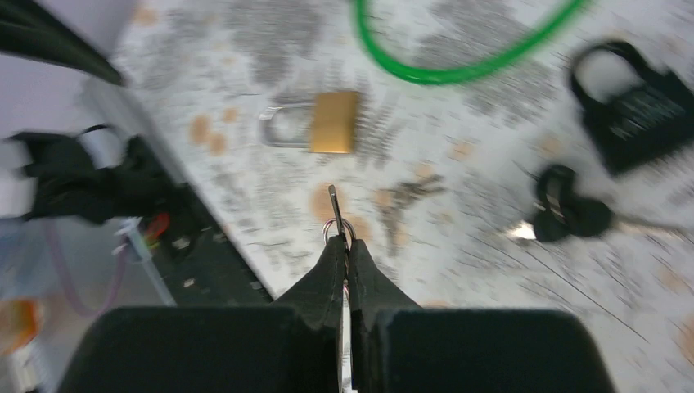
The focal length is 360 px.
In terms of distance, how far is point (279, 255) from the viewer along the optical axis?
36.7 centimetres

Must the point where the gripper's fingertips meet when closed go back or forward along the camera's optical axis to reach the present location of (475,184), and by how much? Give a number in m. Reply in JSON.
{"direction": "forward", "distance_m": 0.125}

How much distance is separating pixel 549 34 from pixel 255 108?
0.946ft

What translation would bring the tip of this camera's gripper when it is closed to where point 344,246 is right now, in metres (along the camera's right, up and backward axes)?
(-0.001, 0.002, 0.020)

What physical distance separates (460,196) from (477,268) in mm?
57

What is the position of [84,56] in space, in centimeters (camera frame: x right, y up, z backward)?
(-12.8, 6.9, -16.8)

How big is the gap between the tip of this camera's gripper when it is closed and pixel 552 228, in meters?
0.163

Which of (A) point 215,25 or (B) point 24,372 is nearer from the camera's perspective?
(A) point 215,25

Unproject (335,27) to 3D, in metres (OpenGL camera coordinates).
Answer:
(-0.015, 0.171, -0.349)

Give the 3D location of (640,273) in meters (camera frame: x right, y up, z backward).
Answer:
(0.184, -0.046, -0.222)

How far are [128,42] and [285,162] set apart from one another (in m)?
0.383

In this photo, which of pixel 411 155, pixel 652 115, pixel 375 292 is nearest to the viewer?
pixel 375 292

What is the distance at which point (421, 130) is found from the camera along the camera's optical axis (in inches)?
11.76

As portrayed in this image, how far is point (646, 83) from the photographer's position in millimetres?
207

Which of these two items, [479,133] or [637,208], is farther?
[479,133]

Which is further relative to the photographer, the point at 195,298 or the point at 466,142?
the point at 195,298

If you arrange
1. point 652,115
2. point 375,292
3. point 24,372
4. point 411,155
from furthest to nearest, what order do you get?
point 24,372 → point 411,155 → point 652,115 → point 375,292

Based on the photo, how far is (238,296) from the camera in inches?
15.32

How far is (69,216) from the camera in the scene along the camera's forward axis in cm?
36.4

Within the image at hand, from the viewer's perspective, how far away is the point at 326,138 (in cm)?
32.6

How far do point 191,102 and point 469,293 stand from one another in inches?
15.72

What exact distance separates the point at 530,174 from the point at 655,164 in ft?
0.234

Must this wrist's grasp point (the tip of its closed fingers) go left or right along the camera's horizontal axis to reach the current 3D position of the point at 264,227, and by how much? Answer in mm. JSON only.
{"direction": "left", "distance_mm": 91}

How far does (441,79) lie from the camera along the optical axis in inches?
11.19

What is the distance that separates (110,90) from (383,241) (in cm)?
52.2

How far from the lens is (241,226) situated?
396 mm

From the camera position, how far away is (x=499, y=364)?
3.1 centimetres
